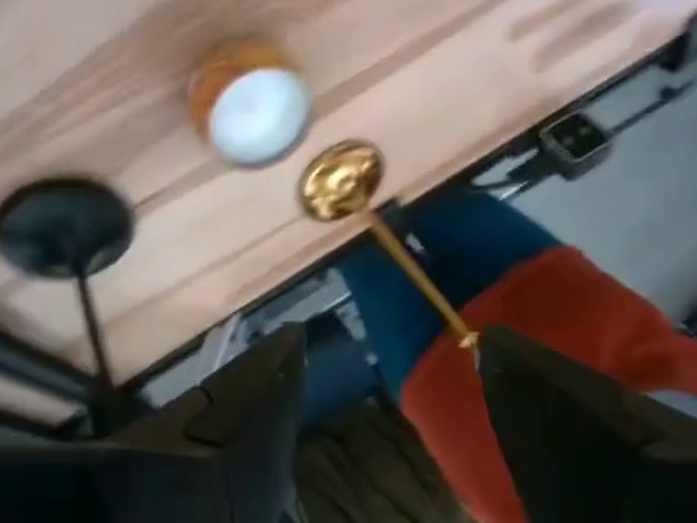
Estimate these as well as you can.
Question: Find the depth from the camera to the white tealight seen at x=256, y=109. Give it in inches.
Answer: 9.8 in

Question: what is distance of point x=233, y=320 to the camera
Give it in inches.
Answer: 16.4 in

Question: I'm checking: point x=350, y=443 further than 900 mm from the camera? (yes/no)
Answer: yes

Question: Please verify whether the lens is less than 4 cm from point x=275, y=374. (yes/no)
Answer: no

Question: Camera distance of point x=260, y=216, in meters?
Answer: 0.353 m

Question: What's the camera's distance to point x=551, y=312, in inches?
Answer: 23.5 in

